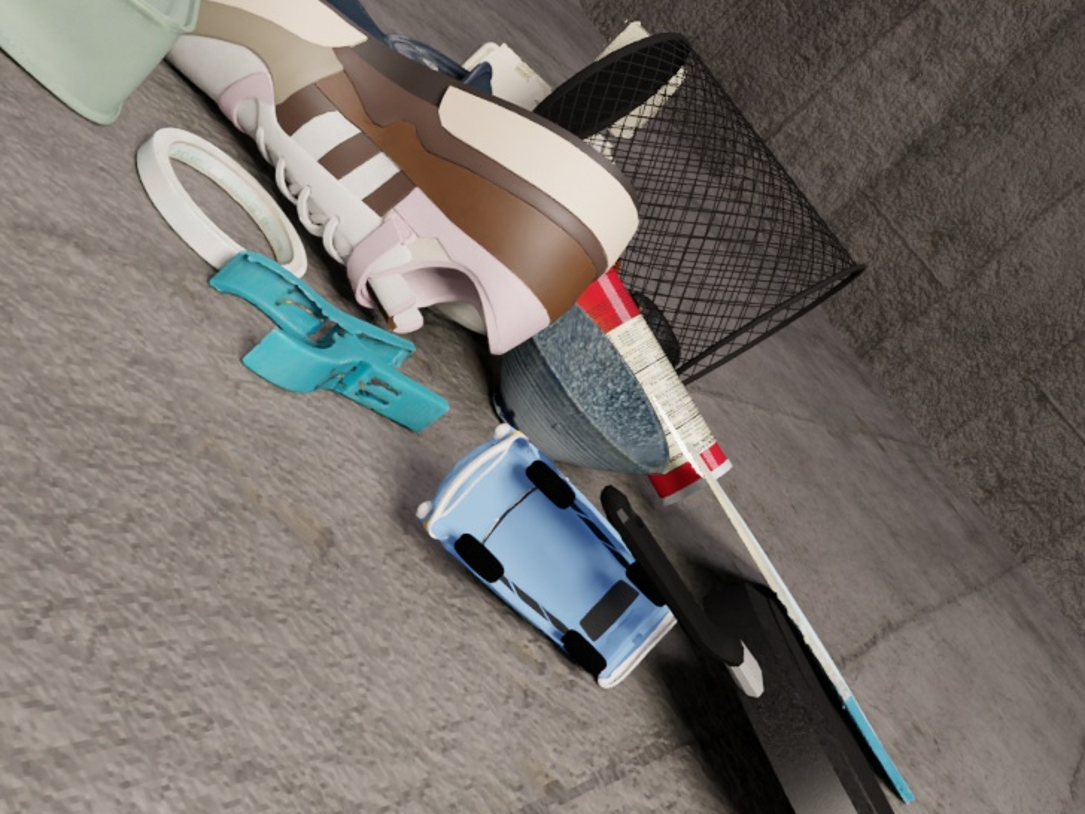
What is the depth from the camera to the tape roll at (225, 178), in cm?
64.4
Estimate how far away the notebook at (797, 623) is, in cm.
85.5
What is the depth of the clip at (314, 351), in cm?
63.1
